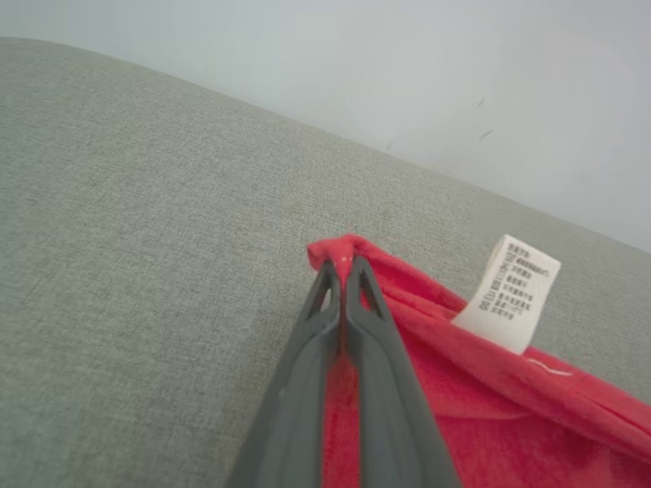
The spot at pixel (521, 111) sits 42.7 centimeters from the camera.
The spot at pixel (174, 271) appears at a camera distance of 15.1 centimeters.
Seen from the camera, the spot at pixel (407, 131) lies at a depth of 45.7 centimeters.
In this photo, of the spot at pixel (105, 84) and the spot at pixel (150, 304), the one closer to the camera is the spot at pixel (150, 304).
